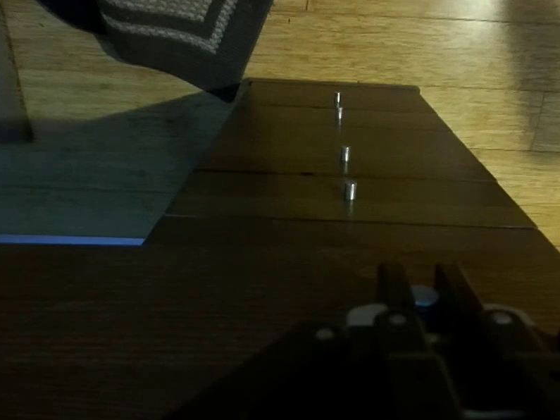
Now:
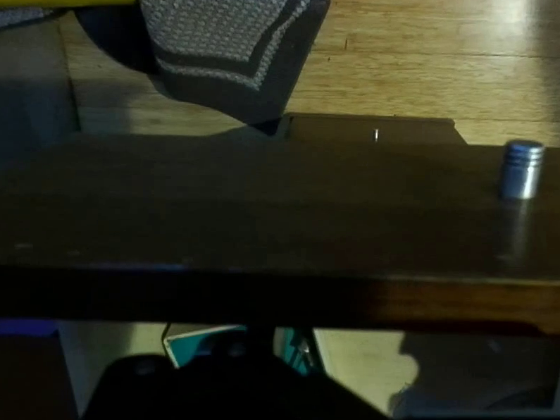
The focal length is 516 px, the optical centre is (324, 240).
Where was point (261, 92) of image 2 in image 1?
[218, 55]
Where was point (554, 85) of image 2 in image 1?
[520, 52]
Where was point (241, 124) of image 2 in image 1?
[198, 90]
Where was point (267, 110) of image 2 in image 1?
[224, 75]
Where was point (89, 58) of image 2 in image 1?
[30, 16]
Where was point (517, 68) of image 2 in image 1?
[483, 33]
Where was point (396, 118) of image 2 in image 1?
[360, 84]
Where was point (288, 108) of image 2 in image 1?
[247, 73]
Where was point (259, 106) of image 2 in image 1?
[216, 71]
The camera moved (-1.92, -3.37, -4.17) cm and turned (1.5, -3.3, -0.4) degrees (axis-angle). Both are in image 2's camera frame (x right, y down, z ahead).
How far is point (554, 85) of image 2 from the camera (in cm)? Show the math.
In image 1: (520, 52)
Lens distortion: small
With the camera's turn undone = (520, 52) rotated by (-1.5, 3.3, 0.4) degrees = (554, 64)
Disparity in y = 64 − 85 = -21 px
Pixels from centre = 64 − 240 = -176 px
Depth = (focal length × move down − pixels from centre × move ahead) ÷ disparity = (516 × (-3.37) − (-176) × (-4.17)) ÷ (-21) = (-1738.92 − 733.92) ÷ (-21) = -2472.84 ÷ (-21) = 117.8 cm
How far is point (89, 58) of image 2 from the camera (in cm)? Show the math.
In image 1: (30, 16)
Lens distortion: small
With the camera's turn undone = (30, 16) rotated by (-1.5, 3.3, 0.4) degrees = (72, 36)
Disparity in y = 36 − 58 = -22 px
Pixels from centre = 36 − 240 = -204 px
Depth = (focal length × move down − pixels from centre × move ahead) ÷ disparity = (516 × (-3.37) − (-204) × (-4.17)) ÷ (-22) = (-1738.92 − 850.68) ÷ (-22) = -2589.6 ÷ (-22) = 117.7 cm
